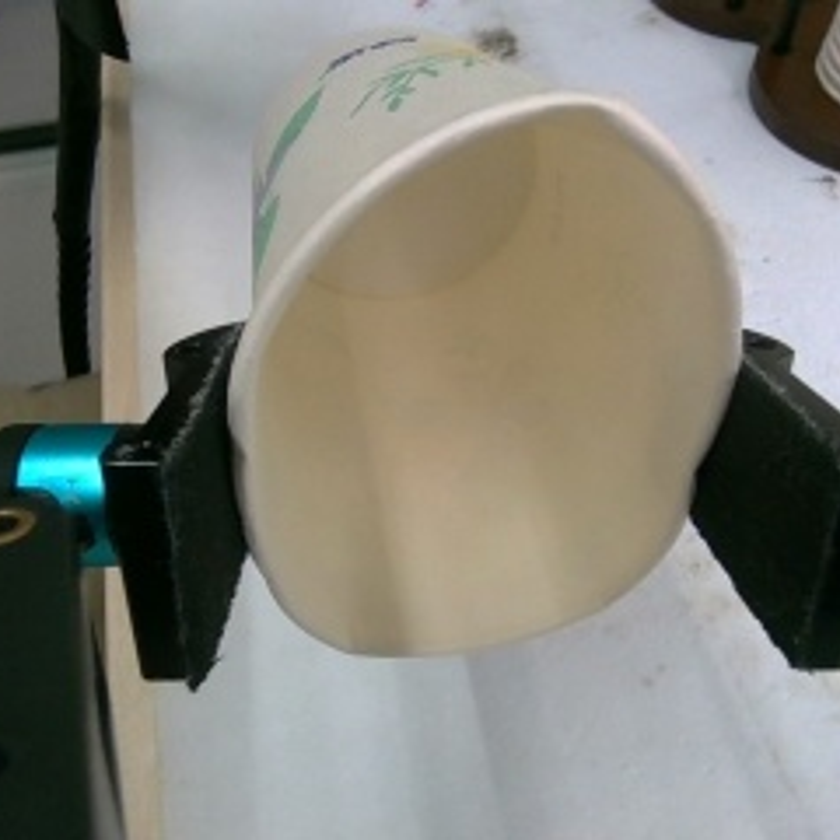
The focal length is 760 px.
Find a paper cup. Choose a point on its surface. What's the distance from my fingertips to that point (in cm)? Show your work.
Where the fingertips would meet: pixel (468, 463), depth: about 11.2 cm
Paper cup: pixel (488, 358), depth: about 12.7 cm
Forward = object depth - fingertip depth = 12.7 - 11.2 = 1.5 cm
Right of the fingertips: about 0.4 cm
Down from the fingertips: about -1.7 cm
Total distance = sqrt(forward^2 + right^2 + down^2) = sqrt(1.5^2 + 0.4^2 + (-1.7)^2) = 2.3 cm
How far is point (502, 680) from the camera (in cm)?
18.8
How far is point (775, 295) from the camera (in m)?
0.253
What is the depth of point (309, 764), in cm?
18.0
